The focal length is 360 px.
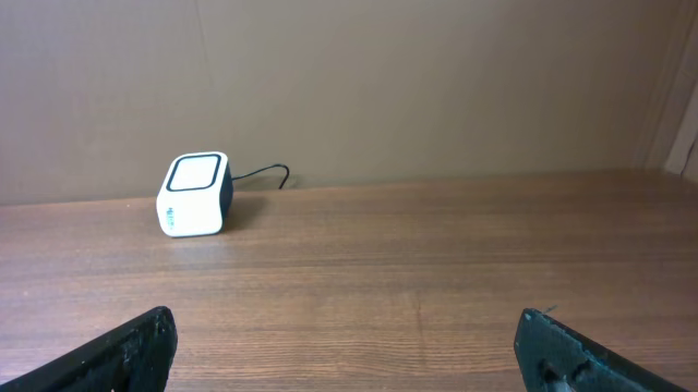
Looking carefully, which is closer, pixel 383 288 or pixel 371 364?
pixel 371 364

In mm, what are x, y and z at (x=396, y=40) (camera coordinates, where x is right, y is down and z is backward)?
(77, -235, -537)

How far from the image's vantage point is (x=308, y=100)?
579 mm

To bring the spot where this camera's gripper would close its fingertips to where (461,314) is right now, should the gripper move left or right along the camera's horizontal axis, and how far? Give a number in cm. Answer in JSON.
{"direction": "right", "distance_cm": 11.2}

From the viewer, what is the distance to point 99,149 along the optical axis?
2.046 feet

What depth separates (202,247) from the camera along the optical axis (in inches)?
18.75

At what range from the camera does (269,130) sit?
1.971 feet

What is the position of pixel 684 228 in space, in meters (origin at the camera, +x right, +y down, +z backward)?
(0.424, 0.042, -0.439)

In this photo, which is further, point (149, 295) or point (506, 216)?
point (506, 216)

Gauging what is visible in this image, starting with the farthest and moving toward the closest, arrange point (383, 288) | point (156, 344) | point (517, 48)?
point (517, 48)
point (383, 288)
point (156, 344)

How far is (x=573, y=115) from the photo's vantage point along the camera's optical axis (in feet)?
1.892

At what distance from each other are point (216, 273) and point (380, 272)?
194mm

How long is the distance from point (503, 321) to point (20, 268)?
23.26 inches

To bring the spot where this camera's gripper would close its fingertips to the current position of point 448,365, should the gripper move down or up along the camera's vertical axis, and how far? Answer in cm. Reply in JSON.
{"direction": "down", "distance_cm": 10.5}

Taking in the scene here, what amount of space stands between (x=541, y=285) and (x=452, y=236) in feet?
0.394

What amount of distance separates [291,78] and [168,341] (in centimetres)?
52.6

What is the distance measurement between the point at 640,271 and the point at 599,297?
7.5cm

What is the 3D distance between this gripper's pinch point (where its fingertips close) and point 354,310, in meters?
0.270

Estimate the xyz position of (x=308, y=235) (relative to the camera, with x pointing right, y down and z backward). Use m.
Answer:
(-0.051, 0.056, -0.483)

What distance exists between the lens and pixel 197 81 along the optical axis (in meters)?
0.570

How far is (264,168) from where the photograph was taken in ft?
2.068

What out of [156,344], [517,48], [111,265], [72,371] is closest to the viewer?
[72,371]

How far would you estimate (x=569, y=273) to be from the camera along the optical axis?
0.379 metres

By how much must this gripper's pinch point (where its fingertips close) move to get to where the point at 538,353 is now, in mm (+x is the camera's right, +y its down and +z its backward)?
(46, 3, 11)

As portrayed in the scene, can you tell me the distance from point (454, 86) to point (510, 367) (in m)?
0.421

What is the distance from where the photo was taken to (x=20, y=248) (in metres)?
0.509
